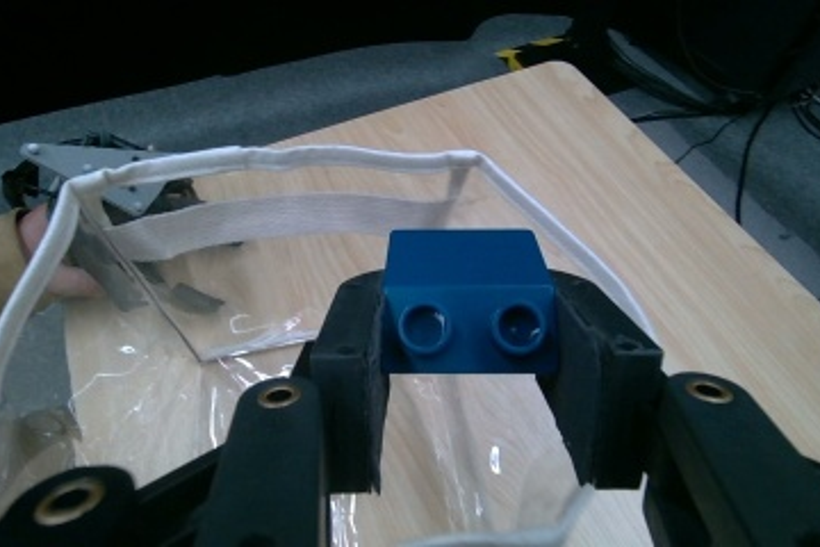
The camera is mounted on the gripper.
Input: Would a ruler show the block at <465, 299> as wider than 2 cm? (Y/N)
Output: Y
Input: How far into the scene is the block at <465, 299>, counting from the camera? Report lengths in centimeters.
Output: 9.0
